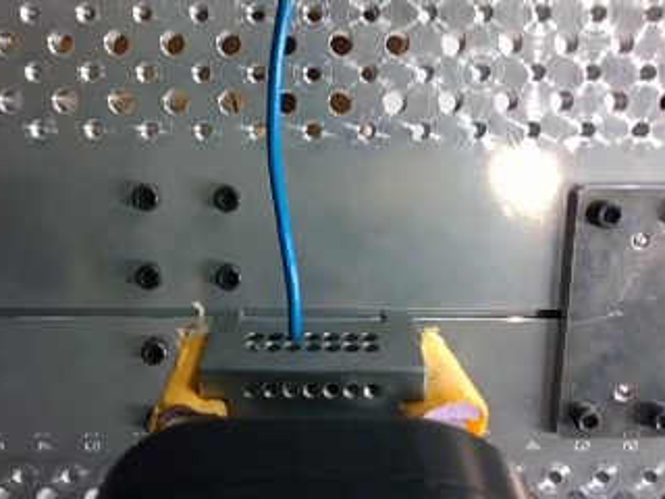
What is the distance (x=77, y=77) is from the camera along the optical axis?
22.4cm

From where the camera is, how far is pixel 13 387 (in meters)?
0.244

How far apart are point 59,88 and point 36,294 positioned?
0.078m

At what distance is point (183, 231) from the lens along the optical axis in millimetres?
236

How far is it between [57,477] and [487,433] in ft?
0.582

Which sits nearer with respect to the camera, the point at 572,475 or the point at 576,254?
the point at 576,254

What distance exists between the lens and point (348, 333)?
122 mm

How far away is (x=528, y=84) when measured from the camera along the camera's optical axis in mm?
232

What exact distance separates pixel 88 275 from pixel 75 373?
41 millimetres

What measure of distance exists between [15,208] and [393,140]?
144mm

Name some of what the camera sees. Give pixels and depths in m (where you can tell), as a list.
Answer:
- blue cable (277,165)
- grey connector (310,360): 0.113 m

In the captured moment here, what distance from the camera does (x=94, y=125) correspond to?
0.228 m

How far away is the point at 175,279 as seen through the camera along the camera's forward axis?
239 mm

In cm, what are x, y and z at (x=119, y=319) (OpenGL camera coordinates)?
(-8.4, -2.7, -24.1)

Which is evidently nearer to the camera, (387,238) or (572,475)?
(387,238)

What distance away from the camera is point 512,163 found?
23.7 centimetres

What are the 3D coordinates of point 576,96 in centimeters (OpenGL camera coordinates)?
(8.8, 5.5, -23.4)

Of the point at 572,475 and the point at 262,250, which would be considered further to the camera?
the point at 572,475
